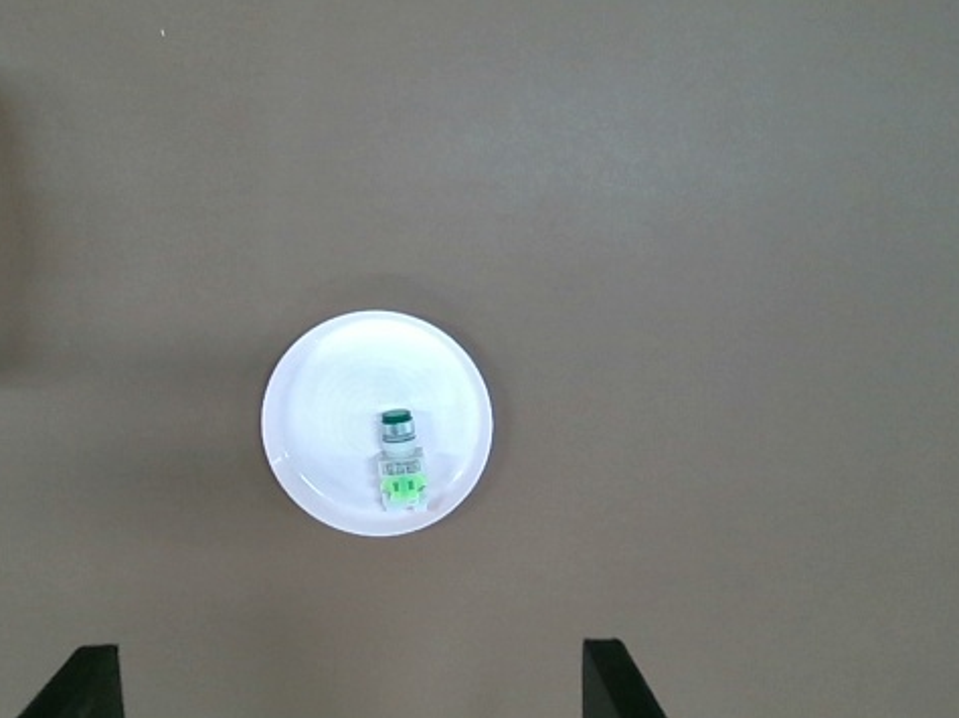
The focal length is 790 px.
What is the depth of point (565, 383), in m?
0.630
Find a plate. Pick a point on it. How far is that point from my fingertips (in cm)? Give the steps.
Where the fingertips would meet: pixel (351, 656), depth ~ 16.4 cm
Plate: pixel (369, 363), depth ~ 62.8 cm
Forward = object depth - fingertip depth = 62.8 - 16.4 = 46.4 cm
Right of the fingertips ~ -1.6 cm
Down from the fingertips ~ -6.6 cm
Straight-line distance = sqrt(forward**2 + right**2 + down**2) = sqrt(46.4**2 + (-1.6)**2 + (-6.6)**2) = 46.9 cm
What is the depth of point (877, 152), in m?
0.589
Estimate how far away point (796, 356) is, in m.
0.619
